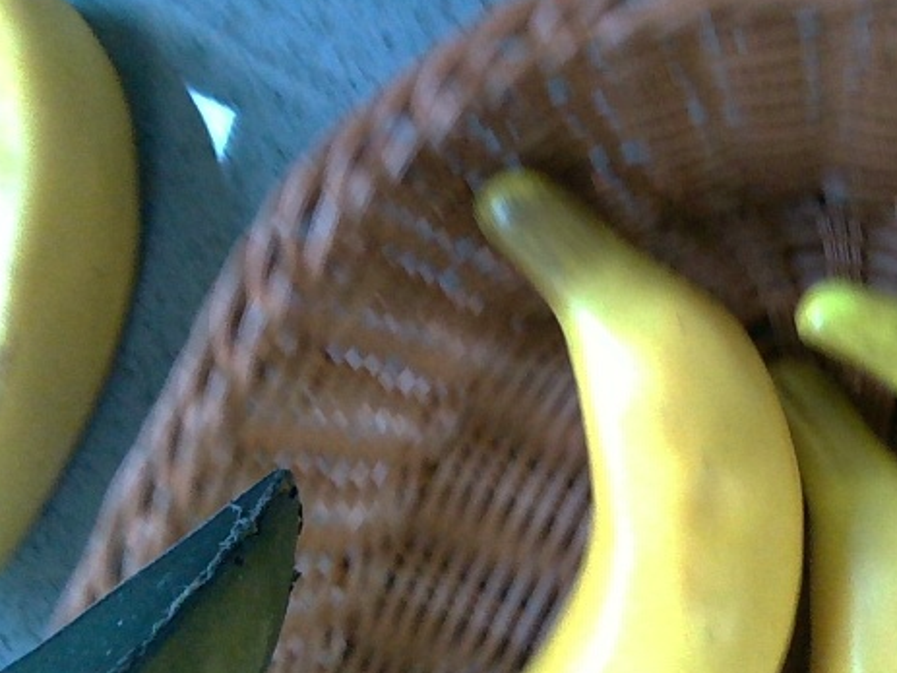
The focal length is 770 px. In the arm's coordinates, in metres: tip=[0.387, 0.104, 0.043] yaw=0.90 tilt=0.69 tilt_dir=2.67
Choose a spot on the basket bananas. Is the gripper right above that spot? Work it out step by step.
Basket bananas: at (682, 528)
Spot straight below the gripper: (632, 483)
Error right in the image: about 0.009 m
Error up in the image: about -0.007 m
Image right, in the arm's axes = (cos(yaw), sin(yaw)) = (cos(0.90), sin(0.90)) = (0.622, 0.783)
Image up, in the arm's axes = (-sin(yaw), cos(yaw)) = (-0.783, 0.622)
Move = error right * image right + error up * image up = 0.009 * (0.622, 0.783) + (-0.007) * (-0.783, 0.622) = (0.011, 0.003) m
Goal = tip + move = (0.387, 0.104) + (0.011, 0.003) = (0.398, 0.107) m
Distance to move = sqrt(0.011^2 + 0.003^2) = 0.011 m
Lined up (within 0.02 m)? 0.011 < 0.02, so yes
